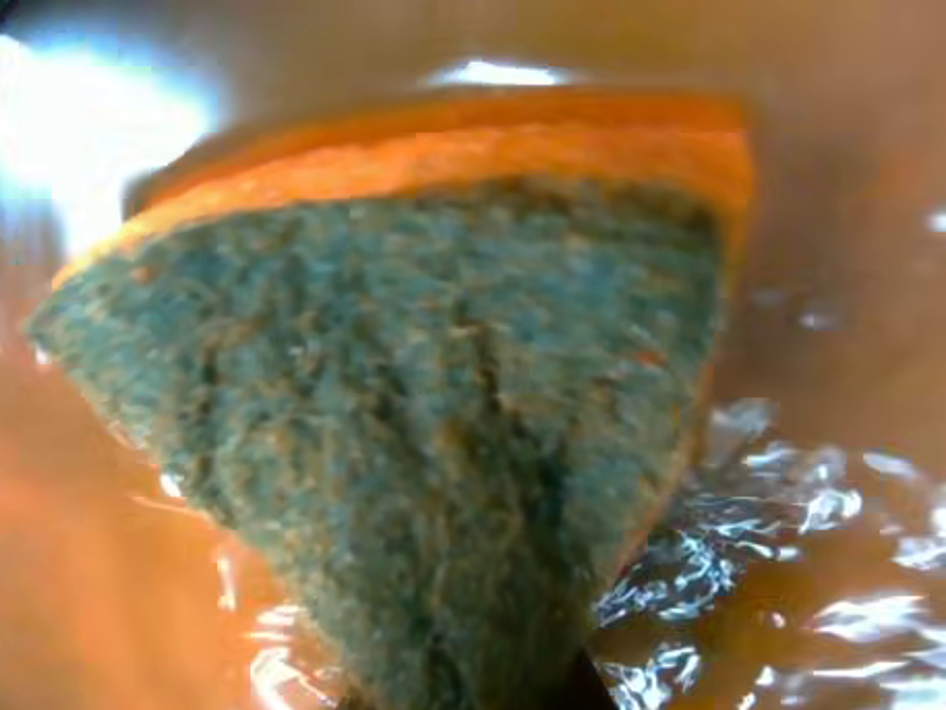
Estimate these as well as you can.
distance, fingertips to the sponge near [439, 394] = 4 cm.
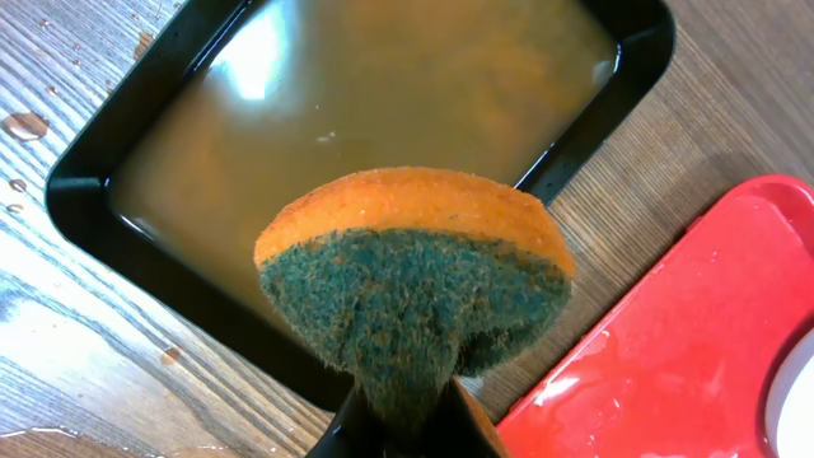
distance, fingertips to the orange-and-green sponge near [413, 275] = 4 cm.
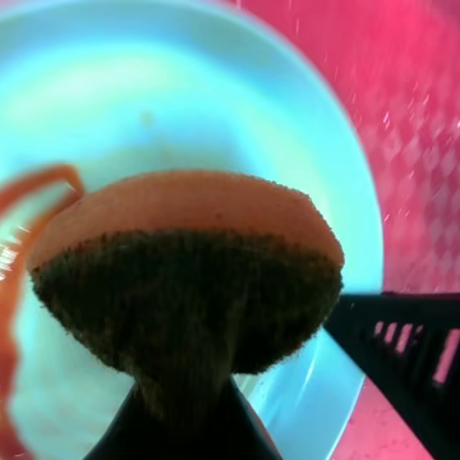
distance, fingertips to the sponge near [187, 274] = 4 cm.
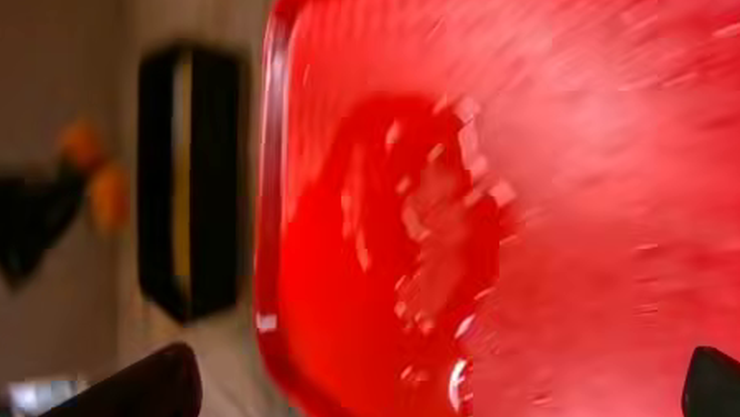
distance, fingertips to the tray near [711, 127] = 14 cm.
